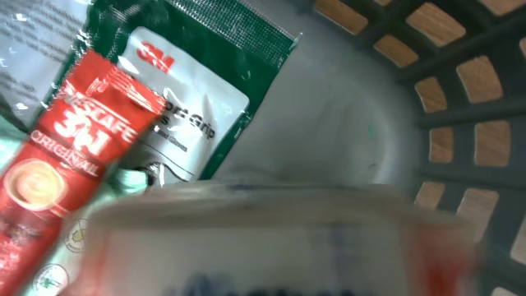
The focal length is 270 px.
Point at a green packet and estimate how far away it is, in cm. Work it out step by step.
Location: (198, 48)
Edge pixels: (85, 27), (247, 123)
Size in the image = √((247 − 85)² + (123 − 27)²) = 188 px
Real size ≈ 8.8 cm
Distance from the camera = focal length × real size ÷ size in the image = 270 × 8.8 ÷ 188 = 12.6 cm
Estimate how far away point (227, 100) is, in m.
0.14
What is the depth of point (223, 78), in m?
0.14
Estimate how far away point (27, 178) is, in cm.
9.5
